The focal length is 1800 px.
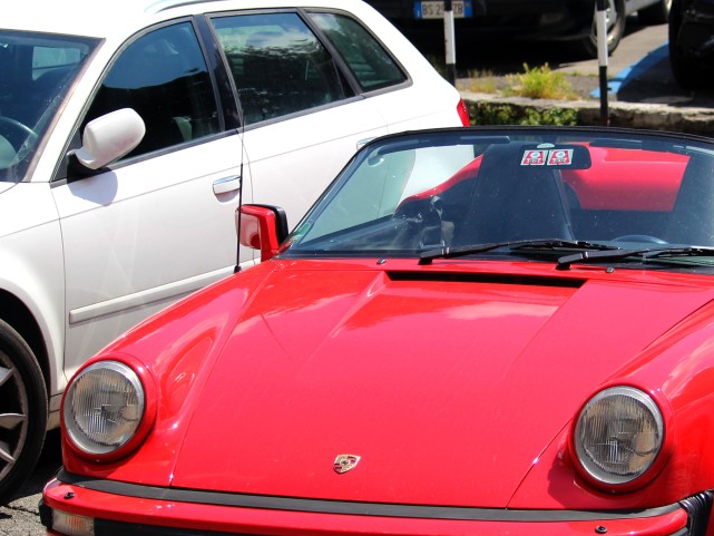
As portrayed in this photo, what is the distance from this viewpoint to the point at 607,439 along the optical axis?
4194 mm

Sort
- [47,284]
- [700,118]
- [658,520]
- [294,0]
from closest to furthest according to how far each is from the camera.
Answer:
[658,520], [47,284], [294,0], [700,118]

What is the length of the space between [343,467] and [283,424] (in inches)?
9.8

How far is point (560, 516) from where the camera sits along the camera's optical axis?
4.10 metres

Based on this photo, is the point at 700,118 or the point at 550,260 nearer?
the point at 550,260

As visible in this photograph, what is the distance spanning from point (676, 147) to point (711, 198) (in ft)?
0.85

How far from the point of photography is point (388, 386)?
455 centimetres

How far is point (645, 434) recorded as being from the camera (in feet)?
13.7

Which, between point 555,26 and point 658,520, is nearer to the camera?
point 658,520

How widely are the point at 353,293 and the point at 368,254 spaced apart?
15.1 inches

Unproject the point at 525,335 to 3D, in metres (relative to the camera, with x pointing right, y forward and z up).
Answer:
(0.44, 4.67, -0.18)

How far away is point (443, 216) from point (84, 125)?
5.22 ft

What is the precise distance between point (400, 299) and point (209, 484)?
911mm

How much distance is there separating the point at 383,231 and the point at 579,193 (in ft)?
2.03

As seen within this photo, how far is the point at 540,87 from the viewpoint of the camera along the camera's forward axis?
12459 millimetres

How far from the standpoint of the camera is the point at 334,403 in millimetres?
4520

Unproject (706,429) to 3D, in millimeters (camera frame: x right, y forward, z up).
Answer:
(839, 4266, -388)

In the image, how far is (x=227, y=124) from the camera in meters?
7.03

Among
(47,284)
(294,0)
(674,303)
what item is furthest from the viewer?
(294,0)

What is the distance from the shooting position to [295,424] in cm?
447

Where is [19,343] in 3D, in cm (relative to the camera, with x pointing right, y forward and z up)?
(-109, 592, -25)

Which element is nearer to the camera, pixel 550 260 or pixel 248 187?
pixel 550 260

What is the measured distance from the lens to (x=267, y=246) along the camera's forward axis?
580 cm
